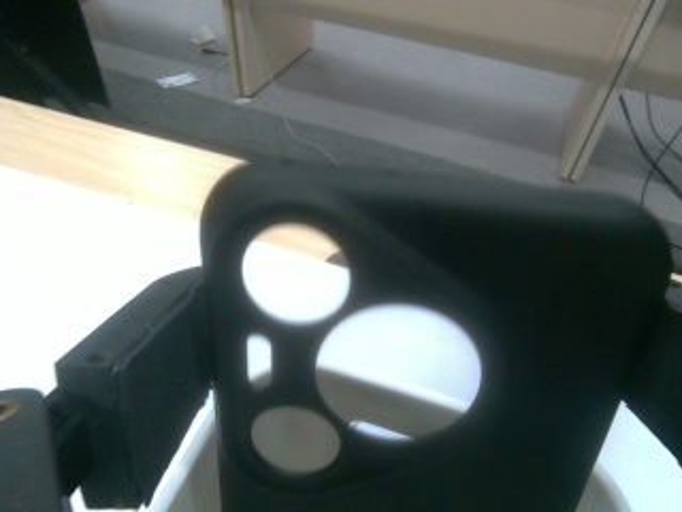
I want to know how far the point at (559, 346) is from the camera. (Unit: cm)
The depth is 8.0 cm.

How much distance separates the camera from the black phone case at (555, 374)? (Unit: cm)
It's about 8.2 cm away.

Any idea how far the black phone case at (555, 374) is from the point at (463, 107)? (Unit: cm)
Approximately 185.2 cm.

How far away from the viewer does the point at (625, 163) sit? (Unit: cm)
Its depth is about 155.6 cm.

